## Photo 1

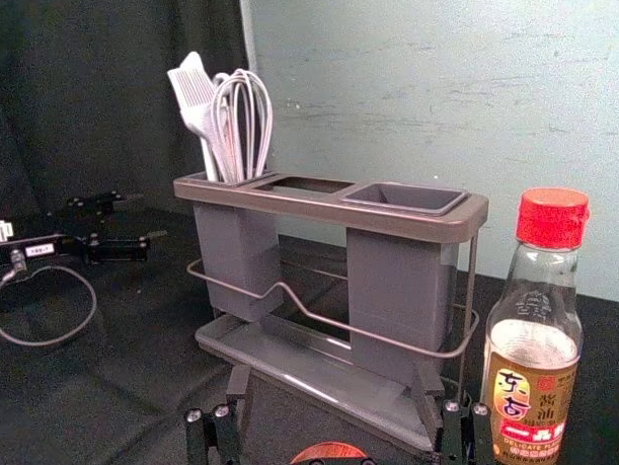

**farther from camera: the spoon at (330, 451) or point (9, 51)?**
Point (9, 51).

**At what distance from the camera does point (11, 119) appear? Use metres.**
0.684 metres.

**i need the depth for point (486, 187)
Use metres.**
0.723 metres.

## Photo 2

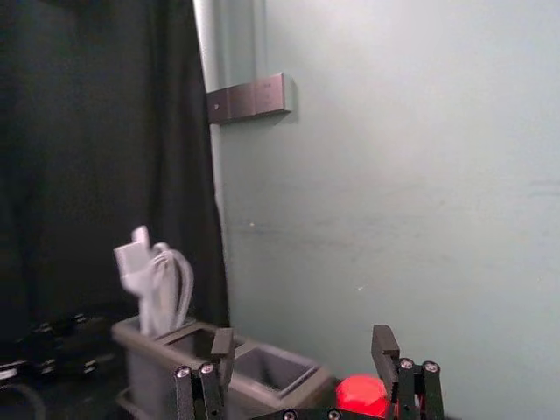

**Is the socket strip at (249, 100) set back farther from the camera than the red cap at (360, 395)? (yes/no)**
Yes.

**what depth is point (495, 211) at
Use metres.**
0.626 metres.

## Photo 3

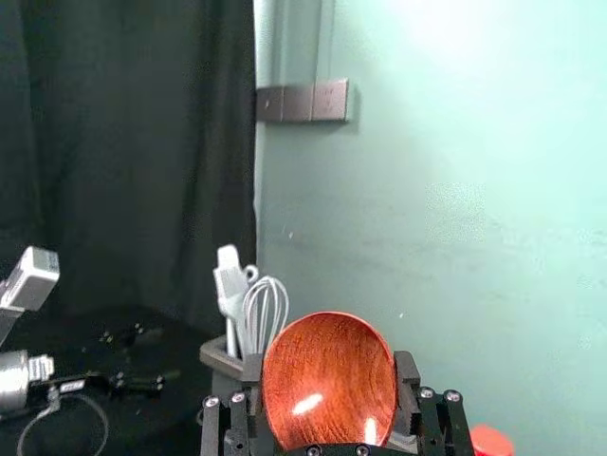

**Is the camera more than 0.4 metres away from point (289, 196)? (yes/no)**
Yes.

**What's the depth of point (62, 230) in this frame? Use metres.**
0.768 metres.

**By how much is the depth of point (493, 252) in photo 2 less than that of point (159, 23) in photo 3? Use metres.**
0.178 metres.

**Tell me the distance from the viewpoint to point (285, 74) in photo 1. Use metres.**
0.880 metres.

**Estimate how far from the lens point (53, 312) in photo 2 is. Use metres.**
0.806 metres.

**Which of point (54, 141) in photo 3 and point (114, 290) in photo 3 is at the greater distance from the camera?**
Point (114, 290) in photo 3.

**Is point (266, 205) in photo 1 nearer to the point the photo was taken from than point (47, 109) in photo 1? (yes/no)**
Yes.

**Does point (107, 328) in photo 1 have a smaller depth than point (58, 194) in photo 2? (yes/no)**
Yes.

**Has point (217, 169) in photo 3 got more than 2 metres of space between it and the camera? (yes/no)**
No.

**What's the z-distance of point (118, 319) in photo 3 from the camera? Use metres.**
0.811 metres.

